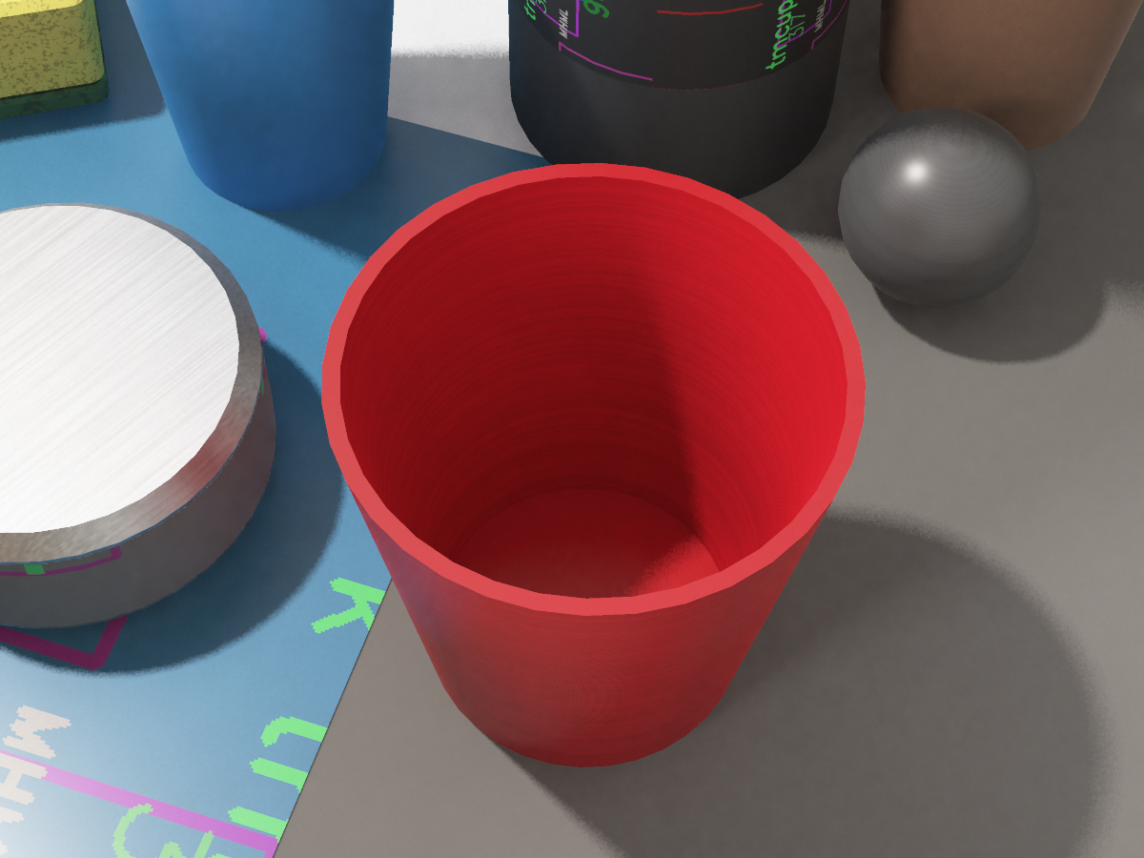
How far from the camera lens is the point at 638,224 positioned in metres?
0.39

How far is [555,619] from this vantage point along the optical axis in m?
0.33

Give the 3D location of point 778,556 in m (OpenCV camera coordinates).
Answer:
(0.032, 0.020, 0.337)

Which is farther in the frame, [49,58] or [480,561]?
[49,58]

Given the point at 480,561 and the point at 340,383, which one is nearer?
the point at 340,383

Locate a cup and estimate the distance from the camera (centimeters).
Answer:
(591, 443), 43.1 centimeters

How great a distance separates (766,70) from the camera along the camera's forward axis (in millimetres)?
453

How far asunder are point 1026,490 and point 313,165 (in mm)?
168

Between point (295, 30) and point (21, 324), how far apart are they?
7.9cm

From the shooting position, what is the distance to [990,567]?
43.7cm

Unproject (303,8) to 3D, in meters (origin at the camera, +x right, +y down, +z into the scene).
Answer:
(-0.053, -0.083, 0.423)

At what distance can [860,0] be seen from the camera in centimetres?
52.1

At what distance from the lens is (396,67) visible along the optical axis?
507mm

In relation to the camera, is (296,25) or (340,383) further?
(296,25)

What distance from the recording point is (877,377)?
0.46 meters

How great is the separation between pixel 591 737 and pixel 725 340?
0.251 feet

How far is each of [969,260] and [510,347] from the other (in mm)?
102

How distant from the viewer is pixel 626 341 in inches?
16.06
